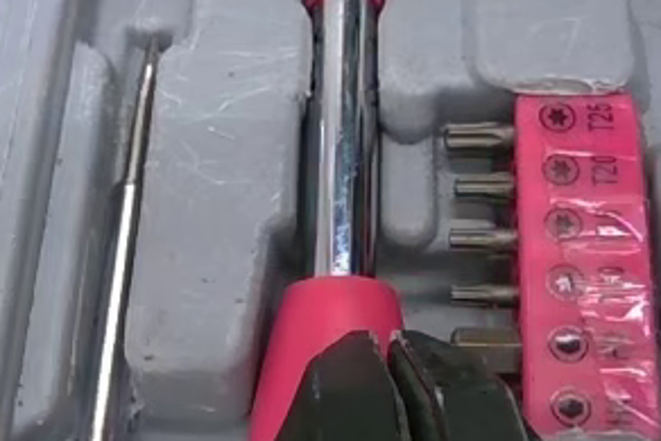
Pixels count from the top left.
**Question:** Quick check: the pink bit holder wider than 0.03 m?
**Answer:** No.

